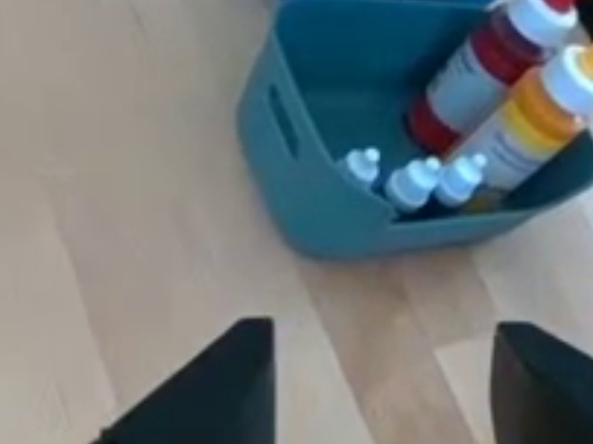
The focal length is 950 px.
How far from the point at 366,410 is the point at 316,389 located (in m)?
0.02

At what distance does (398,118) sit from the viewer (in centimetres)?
46.9

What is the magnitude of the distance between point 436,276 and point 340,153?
0.233 ft

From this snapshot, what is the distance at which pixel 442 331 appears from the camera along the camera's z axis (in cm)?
41.1

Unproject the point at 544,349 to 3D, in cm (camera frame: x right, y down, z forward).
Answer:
(2.5, 1.3, 9.5)

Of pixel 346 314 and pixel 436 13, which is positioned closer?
pixel 346 314

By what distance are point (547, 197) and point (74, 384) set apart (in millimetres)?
226

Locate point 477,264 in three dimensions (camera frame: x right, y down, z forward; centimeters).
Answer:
(8.5, 2.0, 44.4)

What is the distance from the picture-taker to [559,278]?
465mm

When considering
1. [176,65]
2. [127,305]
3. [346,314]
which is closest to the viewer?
[127,305]

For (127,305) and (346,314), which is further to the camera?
(346,314)

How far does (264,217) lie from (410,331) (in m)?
0.08

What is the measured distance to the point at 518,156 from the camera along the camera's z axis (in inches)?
16.18

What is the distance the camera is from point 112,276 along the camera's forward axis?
1.152 feet

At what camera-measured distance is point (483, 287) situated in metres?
0.44

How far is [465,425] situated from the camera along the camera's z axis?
0.39 metres

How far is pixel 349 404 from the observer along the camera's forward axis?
1.208 ft

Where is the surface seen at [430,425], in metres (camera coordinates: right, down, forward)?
(0.054, 0.081, 0.381)

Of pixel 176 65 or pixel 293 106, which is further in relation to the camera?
pixel 176 65

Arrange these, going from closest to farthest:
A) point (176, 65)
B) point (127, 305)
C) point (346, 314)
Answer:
point (127, 305)
point (346, 314)
point (176, 65)

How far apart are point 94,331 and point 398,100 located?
8.19 inches

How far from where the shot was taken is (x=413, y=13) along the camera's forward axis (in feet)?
1.42

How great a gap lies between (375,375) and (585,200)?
193 mm
